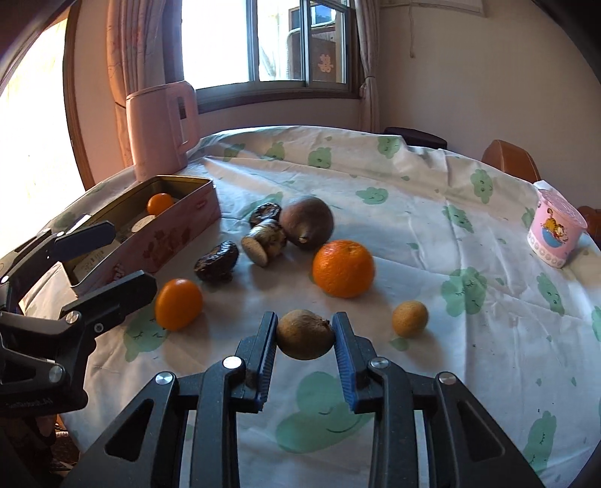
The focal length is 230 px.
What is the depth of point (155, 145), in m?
0.377
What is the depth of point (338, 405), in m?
0.111
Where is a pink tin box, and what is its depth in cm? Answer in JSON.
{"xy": [177, 237], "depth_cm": 21.5}
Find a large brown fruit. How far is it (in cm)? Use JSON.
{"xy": [307, 222], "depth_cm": 18.7}
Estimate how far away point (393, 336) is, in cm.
14.4
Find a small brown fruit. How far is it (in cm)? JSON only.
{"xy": [305, 334], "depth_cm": 10.1}
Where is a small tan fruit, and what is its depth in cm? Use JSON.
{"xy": [410, 318], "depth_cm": 13.3}
